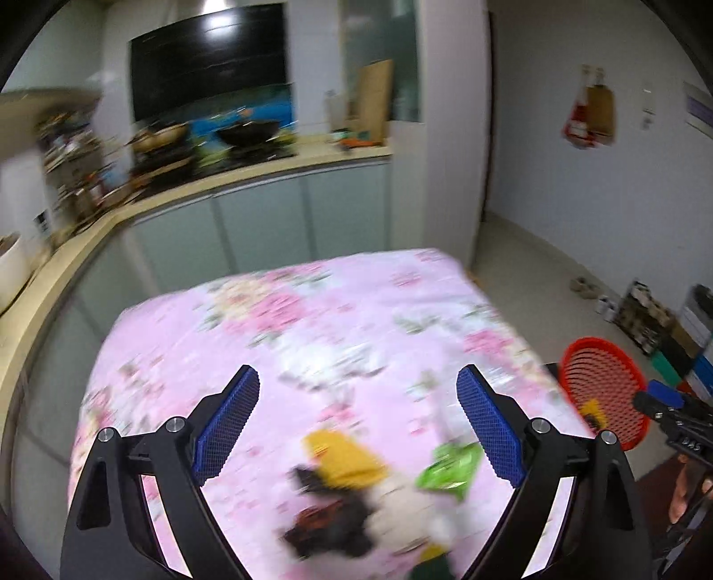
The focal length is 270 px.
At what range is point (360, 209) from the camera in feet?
3.883

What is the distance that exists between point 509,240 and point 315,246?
1655mm

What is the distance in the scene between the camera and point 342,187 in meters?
1.088

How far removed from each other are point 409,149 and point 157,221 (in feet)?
3.342

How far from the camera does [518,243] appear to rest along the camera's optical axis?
1938 millimetres

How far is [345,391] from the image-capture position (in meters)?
0.292

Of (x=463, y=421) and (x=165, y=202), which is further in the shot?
(x=165, y=202)

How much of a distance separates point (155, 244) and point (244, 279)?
0.775 metres

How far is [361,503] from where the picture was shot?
0.520ft

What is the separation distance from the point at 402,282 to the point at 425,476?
0.990ft

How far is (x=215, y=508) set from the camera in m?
0.179

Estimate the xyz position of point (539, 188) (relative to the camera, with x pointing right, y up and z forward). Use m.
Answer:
(1.436, 0.844, 1.668)

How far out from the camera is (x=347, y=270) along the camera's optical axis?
46.9 cm

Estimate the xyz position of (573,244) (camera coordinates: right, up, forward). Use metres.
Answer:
(1.629, 0.390, 1.553)

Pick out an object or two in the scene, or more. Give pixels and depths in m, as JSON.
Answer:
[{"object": "pink floral tablecloth", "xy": [312, 321], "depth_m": 0.377}, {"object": "kitchen counter", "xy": [266, 170], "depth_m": 0.931}, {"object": "whitish wad", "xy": [400, 512], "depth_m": 0.181}, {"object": "black scrap", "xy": [330, 522], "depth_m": 0.135}, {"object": "yellow wrapper", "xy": [343, 459], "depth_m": 0.181}, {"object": "green packet", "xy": [449, 468], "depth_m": 0.196}]

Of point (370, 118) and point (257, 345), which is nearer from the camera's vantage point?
point (257, 345)

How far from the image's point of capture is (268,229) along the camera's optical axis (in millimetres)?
1071

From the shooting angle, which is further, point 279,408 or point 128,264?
point 128,264
